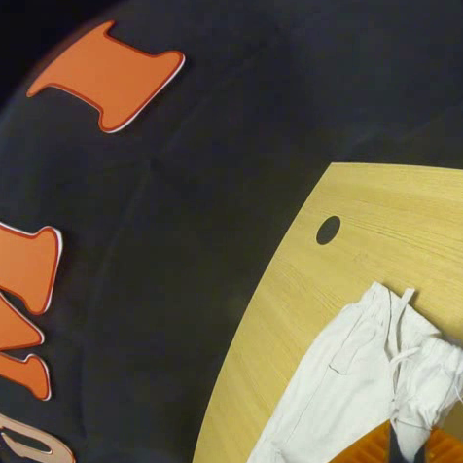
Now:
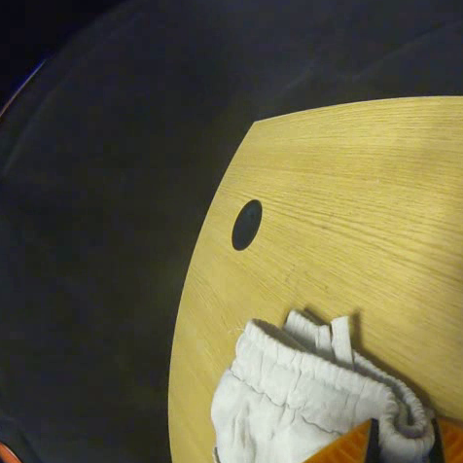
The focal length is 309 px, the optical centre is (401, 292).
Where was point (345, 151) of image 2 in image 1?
[395, 193]
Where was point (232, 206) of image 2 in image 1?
[316, 218]
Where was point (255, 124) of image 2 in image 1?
[333, 165]
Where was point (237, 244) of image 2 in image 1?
[320, 241]
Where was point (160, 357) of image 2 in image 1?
[232, 318]
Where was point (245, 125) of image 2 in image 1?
[324, 165]
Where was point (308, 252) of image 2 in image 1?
[370, 245]
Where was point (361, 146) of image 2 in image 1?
[404, 192]
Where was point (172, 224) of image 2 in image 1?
[269, 224]
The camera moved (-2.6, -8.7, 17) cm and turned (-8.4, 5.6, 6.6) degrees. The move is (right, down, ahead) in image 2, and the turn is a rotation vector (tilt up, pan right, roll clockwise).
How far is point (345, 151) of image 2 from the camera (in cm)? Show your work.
In image 1: (395, 193)
Lens distortion: too large to triangulate
Depth by eye ≈ 21.0 cm
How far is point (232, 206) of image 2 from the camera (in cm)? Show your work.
In image 1: (316, 218)
Lens distortion: too large to triangulate
Depth by eye ≈ 30.3 cm
